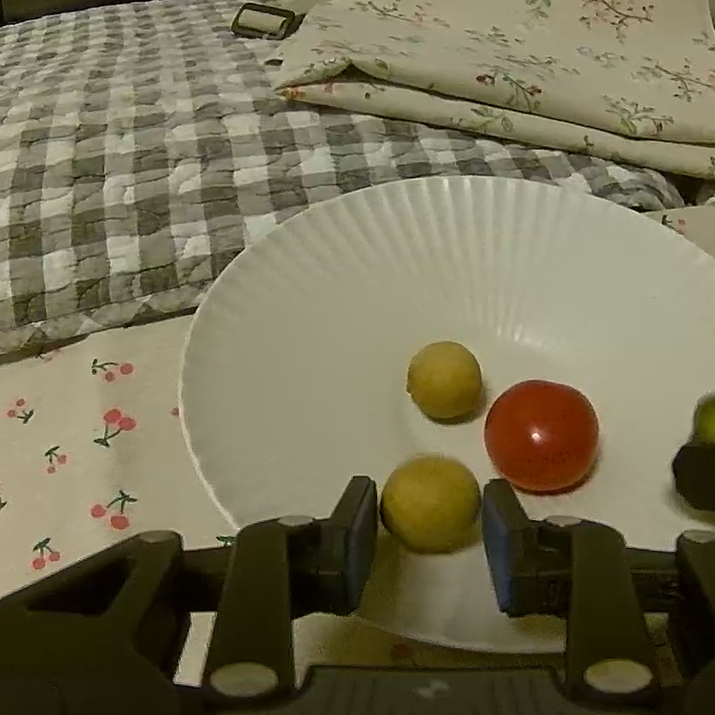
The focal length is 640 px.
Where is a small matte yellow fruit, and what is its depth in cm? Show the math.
Location: (444, 380)
Endpoints: (434, 342), (455, 424)
Span in the image = √((455 - 434)² + (424 - 342)²) = 85 px
Physical span ≈ 3.0 cm
Distance = focal length · physical span / span in the image = 640 · 3.0 / 85 = 22.6 cm
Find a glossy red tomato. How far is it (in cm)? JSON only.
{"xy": [542, 436], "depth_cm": 19.1}
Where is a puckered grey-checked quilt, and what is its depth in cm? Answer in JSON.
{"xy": [13, 180], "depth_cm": 24.7}
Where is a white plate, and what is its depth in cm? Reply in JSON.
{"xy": [525, 282], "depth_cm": 26.8}
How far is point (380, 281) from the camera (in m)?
0.258
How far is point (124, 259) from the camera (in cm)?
25.1
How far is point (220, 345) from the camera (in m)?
0.207
